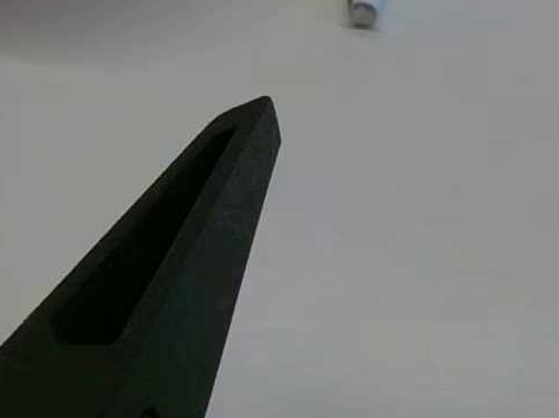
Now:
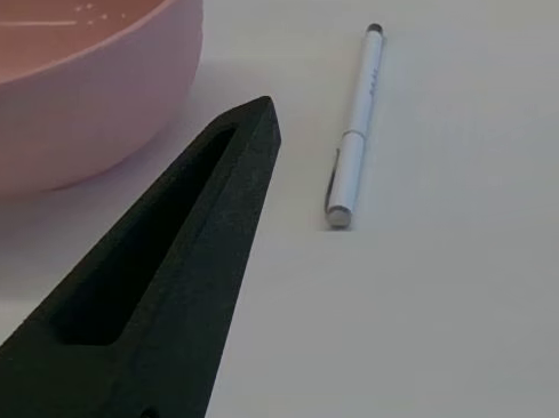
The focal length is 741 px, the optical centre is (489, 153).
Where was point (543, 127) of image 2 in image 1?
out of view
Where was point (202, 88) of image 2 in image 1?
out of view
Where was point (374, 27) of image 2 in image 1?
out of view
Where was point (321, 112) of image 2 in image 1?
out of view
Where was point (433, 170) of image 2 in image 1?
out of view
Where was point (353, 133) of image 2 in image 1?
out of view
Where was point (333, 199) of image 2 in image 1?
out of view
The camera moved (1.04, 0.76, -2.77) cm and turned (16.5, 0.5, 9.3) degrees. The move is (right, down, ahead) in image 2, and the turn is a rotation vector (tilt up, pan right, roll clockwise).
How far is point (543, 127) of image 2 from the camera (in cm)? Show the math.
Match in image 1: out of view, so can't triangulate
Estimated depth: about 31.2 cm
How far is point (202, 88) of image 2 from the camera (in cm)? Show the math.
Match in image 1: out of view, so can't triangulate
Estimated depth: about 34.1 cm
